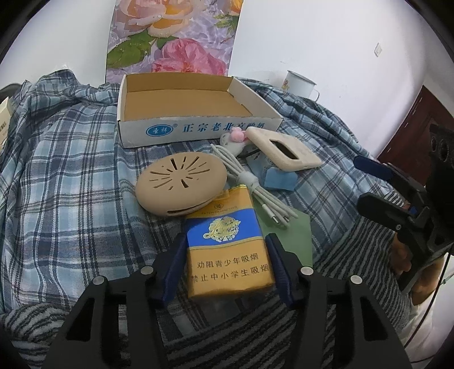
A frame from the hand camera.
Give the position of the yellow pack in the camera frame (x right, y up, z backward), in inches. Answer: 0.0, -1.5, -4.0
